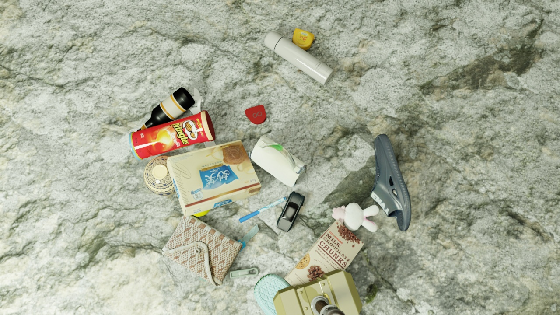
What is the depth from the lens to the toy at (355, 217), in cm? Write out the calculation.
Edges: (332, 209), (377, 213)
Real size parallel to the image plane ~ 12.3 cm
Apparent size = sqrt((377 - 332)**2 + (213 - 209)**2) = 45 px
Focal length ~ 400 px
Depth = focal length * real size / apparent size = 400 * 12.3 / 45 = 109.3 cm
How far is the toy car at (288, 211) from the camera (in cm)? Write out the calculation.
Edges: (299, 193), (281, 229)
Real size parallel to the image plane ~ 10.9 cm
Apparent size = sqrt((299 - 281)**2 + (229 - 193)**2) = 40 px
Depth = focal length * real size / apparent size = 400 * 10.9 / 40 = 109.0 cm
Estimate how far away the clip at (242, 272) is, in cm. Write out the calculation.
Edges: (229, 275), (259, 270)
Real size parallel to the image plane ~ 7.9 cm
Apparent size = sqrt((259 - 229)**2 + (275 - 270)**2) = 30 px
Depth = focal length * real size / apparent size = 400 * 7.9 / 30 = 105.3 cm
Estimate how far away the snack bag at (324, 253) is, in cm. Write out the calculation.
Edges: (344, 225), (291, 285)
Real size parallel to the image plane ~ 20.8 cm
Apparent size = sqrt((344 - 291)**2 + (285 - 225)**2) = 80 px
Depth = focal length * real size / apparent size = 400 * 20.8 / 80 = 104.0 cm
